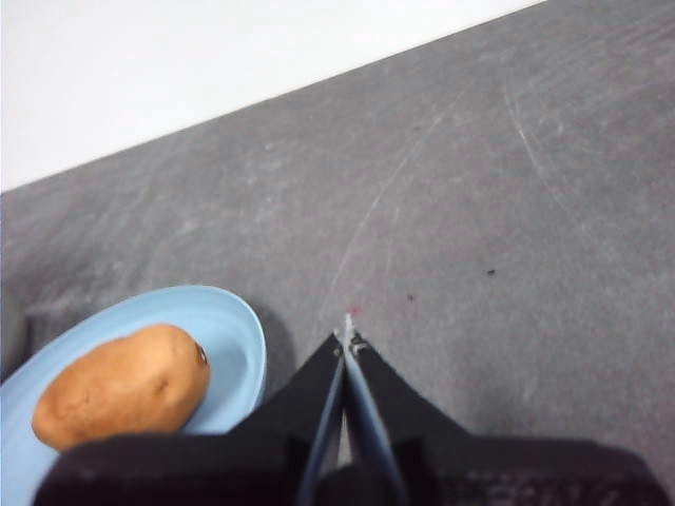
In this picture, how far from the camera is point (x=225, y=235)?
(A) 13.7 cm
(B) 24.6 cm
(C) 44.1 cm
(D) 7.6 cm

(C)

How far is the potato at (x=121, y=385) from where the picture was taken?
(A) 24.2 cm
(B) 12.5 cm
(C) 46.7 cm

(A)

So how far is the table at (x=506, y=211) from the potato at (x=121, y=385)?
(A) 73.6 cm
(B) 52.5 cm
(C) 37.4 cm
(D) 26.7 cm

(D)

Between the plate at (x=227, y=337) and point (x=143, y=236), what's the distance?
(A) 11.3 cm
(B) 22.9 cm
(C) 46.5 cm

(B)

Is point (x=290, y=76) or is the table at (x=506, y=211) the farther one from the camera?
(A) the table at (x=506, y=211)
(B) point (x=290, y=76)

(B)

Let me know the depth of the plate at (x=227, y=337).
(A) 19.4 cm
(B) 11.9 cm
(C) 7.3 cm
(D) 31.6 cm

(D)

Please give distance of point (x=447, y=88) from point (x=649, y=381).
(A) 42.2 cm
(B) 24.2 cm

(A)

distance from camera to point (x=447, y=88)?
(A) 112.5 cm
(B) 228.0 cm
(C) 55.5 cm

(C)

